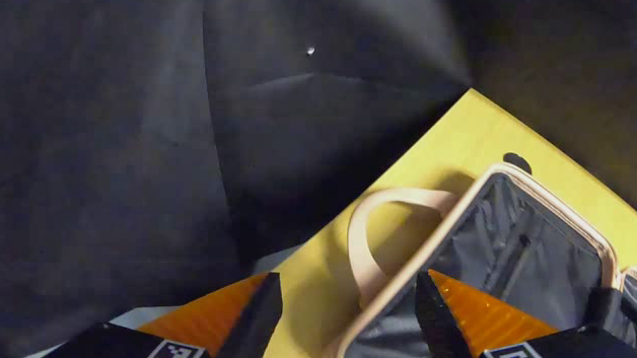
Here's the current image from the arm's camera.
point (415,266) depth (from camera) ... 245 mm
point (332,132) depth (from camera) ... 665 mm
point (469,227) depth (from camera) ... 280 mm
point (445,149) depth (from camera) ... 428 mm
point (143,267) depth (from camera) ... 613 mm
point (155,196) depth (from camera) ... 511 mm
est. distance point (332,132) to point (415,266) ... 462 mm
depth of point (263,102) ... 549 mm
